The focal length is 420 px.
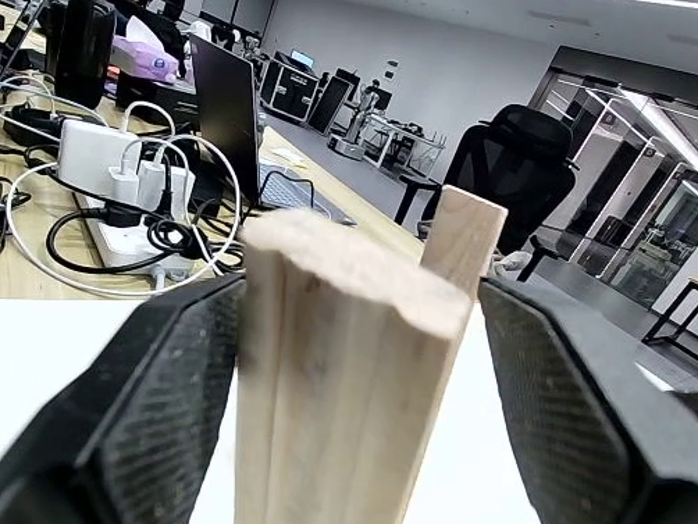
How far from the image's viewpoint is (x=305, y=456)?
9.4 cm

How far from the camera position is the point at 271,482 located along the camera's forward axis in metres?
0.099

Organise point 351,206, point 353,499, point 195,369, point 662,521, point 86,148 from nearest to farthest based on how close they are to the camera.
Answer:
point 662,521 < point 195,369 < point 353,499 < point 86,148 < point 351,206

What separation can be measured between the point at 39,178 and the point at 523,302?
61.1 cm

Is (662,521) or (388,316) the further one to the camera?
(388,316)

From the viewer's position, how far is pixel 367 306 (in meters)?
0.080

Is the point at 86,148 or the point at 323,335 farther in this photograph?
the point at 86,148

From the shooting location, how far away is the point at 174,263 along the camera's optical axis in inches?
17.69

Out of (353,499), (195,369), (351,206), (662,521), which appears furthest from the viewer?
(351,206)

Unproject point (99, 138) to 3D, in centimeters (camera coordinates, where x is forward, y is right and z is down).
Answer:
(47.7, -27.1, -13.4)

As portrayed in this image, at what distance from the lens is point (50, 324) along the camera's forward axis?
1.069 ft

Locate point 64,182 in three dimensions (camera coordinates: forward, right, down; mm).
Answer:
(480, -311, -86)

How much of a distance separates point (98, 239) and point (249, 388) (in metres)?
0.420

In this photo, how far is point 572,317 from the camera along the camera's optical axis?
6.8 cm

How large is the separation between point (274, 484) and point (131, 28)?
113.7cm

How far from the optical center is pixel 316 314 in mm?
84

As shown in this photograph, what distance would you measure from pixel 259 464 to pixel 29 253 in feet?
1.324

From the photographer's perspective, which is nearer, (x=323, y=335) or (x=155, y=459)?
(x=155, y=459)

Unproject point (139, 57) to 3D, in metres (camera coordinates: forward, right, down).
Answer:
(0.978, -0.465, -0.455)

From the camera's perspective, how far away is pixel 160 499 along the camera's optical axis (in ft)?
0.199

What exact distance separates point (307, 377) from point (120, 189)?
0.470 m

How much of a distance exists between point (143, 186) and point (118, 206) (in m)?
0.036

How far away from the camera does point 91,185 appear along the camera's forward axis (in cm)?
48.2
